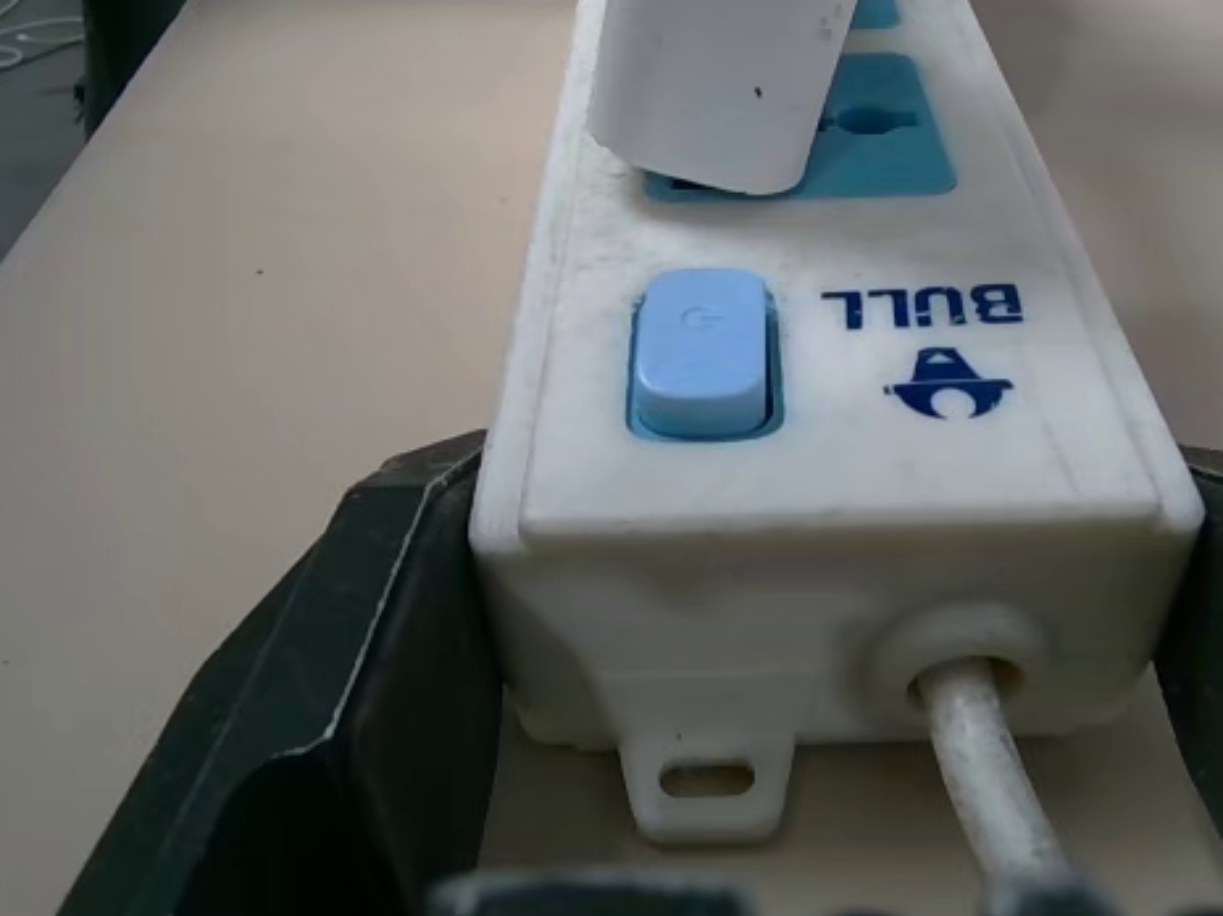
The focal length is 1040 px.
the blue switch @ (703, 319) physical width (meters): 0.011
